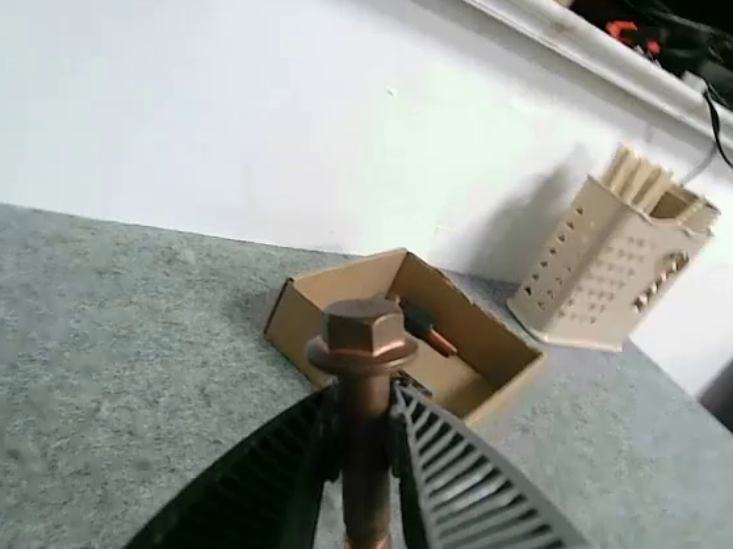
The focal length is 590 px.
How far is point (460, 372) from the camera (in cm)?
50.5
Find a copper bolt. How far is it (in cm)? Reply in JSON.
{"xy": [363, 343], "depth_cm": 11.9}
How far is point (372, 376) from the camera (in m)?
0.120
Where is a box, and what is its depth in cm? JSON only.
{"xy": [470, 382], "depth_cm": 49.9}
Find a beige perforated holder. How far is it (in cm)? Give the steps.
Pixel: (614, 256)
Opposite edges: (558, 343), (669, 177)
Apparent span = √((669 − 558)² + (343 − 177)²) = 200 px
Actual span ≈ 21.3 cm
Distance from the camera = focal length × actual span ÷ apparent span = 590 × 21.3 ÷ 200 = 62.8 cm
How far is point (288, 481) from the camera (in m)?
0.101
